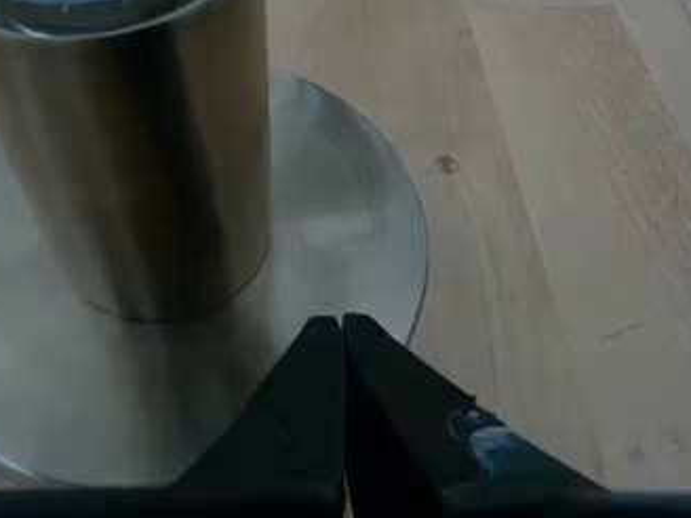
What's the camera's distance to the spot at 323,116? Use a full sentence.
In camera coordinates, the spot at 323,116 has a depth of 0.166 m.
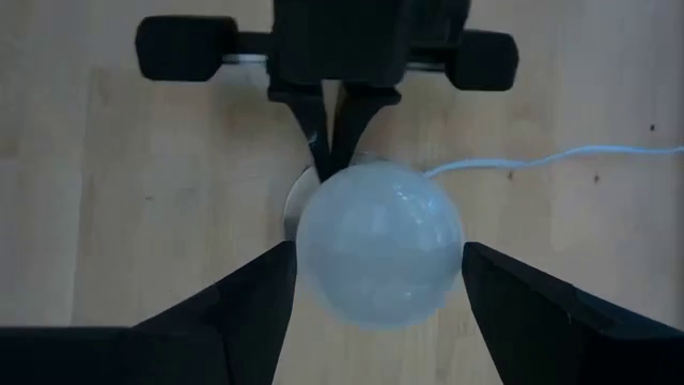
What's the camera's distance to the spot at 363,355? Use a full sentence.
In camera coordinates, the spot at 363,355 has a depth of 0.258 m.
